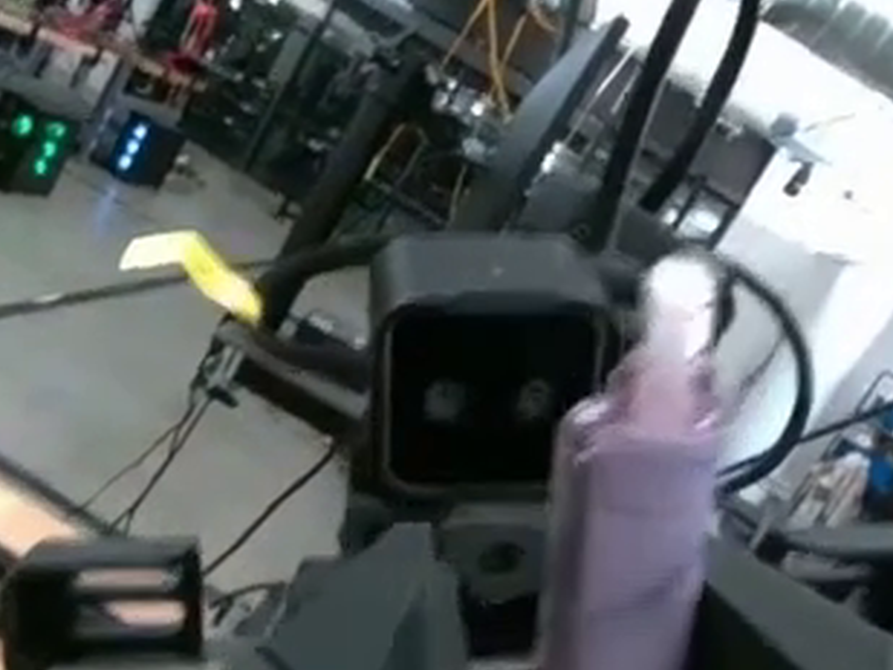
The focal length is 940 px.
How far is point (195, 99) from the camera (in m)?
5.52
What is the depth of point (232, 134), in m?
5.55
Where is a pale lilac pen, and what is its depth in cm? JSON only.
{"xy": [643, 437], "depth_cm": 8.4}
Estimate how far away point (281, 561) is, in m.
2.92
